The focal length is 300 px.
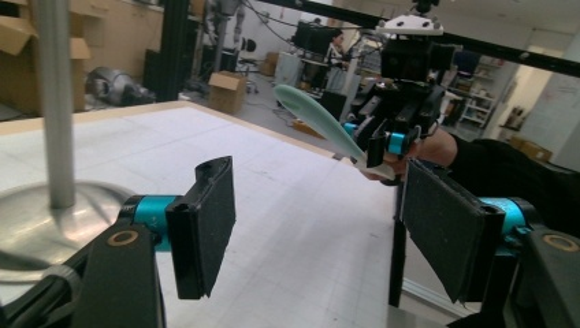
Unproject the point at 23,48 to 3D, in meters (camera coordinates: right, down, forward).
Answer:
(-1.541, -0.666, 1.707)

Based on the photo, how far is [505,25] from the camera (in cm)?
423.4

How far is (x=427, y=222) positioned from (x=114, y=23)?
10.430ft

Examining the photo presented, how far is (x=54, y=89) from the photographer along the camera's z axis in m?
0.220

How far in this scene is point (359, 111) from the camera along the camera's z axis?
0.854 feet

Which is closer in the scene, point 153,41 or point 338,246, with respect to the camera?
point 338,246

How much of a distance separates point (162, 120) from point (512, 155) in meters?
0.566

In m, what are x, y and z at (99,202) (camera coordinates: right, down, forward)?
(-0.192, 0.040, 0.296)

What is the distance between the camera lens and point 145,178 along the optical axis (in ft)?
1.228

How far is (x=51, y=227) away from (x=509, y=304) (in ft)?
1.035

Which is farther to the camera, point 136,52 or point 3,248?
point 136,52

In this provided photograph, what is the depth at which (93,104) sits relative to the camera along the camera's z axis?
222.2cm

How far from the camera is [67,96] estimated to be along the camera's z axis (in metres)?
0.229

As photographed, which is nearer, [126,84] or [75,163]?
[75,163]

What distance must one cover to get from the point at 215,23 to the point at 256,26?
747mm

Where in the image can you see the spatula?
(315,119)

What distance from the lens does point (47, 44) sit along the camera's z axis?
207 millimetres

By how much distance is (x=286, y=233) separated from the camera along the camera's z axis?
346 mm
